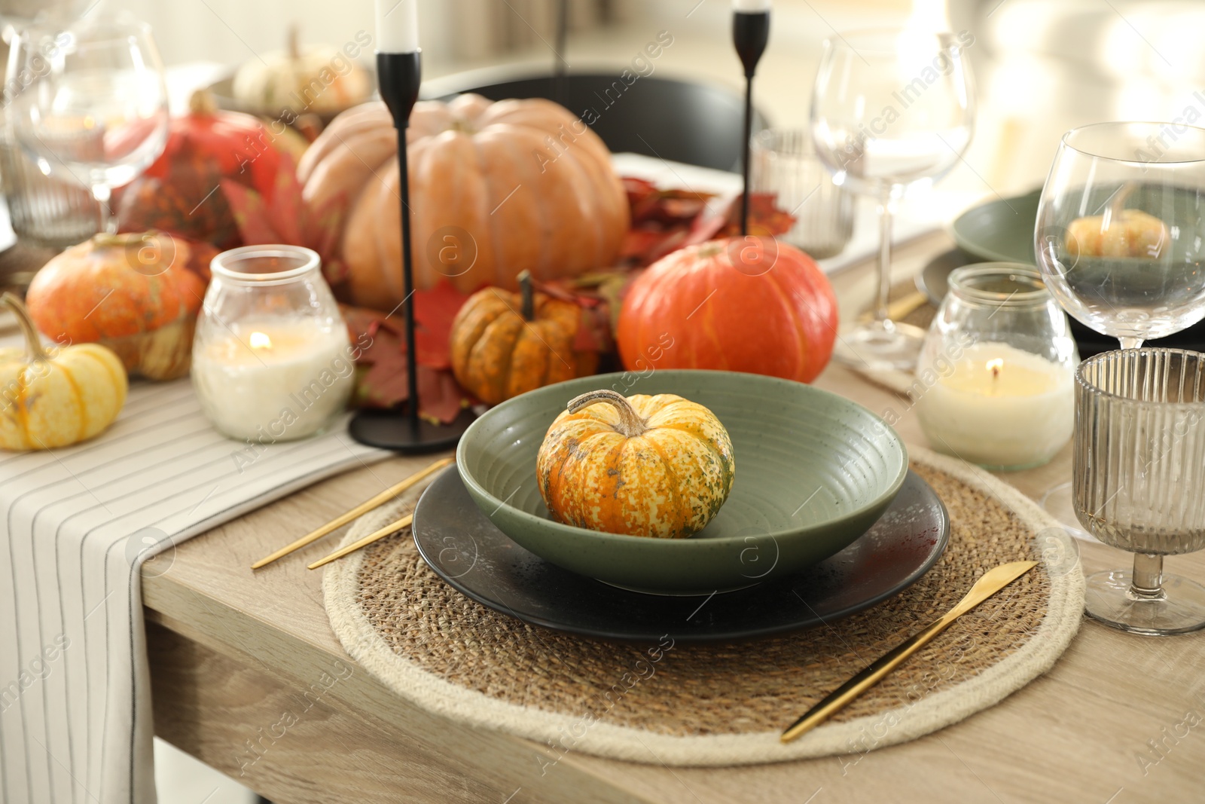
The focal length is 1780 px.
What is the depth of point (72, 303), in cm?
112.4
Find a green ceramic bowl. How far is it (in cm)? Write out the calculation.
Location: (764, 508)
Edge pixels: (468, 486), (901, 478)
Apparent span = √((901 - 468)² + (486 - 478)²) = 433 px
True span ≈ 22.7 cm
Depth = focal length · true span / apparent span = 1780 · 22.7 / 433 = 93.3 cm
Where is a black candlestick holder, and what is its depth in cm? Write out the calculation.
Location: (395, 421)
Edge pixels: (401, 56), (409, 453)
Apparent span = √((409 - 401)² + (453 - 56)²) = 397 px
True span ≈ 24.0 cm
Depth = focal length · true span / apparent span = 1780 · 24.0 / 397 = 107.6 cm
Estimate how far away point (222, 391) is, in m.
1.068
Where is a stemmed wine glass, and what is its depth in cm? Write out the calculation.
Location: (891, 147)
Edge pixels: (877, 369), (895, 29)
Apparent span = √((895 - 877)² + (369 - 29)²) = 340 px
True span ≈ 22.6 cm
Depth = focal length · true span / apparent span = 1780 · 22.6 / 340 = 118.3 cm
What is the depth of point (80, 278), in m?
1.127
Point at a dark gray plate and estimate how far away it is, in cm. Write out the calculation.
Location: (678, 615)
Edge pixels: (431, 568), (919, 575)
Apparent span = √((919 - 431)² + (575 - 568)²) = 488 px
True span ≈ 24.0 cm
Depth = focal length · true span / apparent span = 1780 · 24.0 / 488 = 87.5 cm
